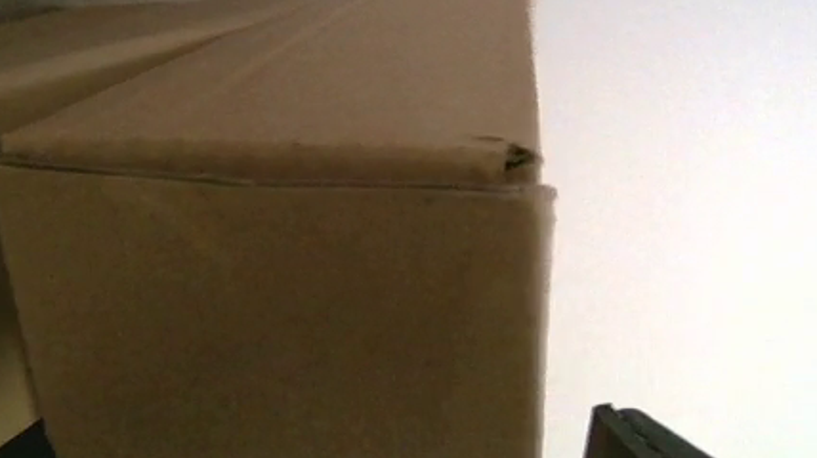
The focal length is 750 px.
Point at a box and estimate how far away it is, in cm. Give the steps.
Location: (277, 247)
Opposite edges: (18, 302), (544, 302)
Size in the image = 544 - 18 = 526 px
Physical size ≈ 5.1 cm
Distance from the camera = focal length × physical size / size in the image = 750 × 5.1 / 526 = 7.3 cm
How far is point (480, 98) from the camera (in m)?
0.079
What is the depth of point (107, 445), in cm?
7.9
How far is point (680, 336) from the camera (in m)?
0.462
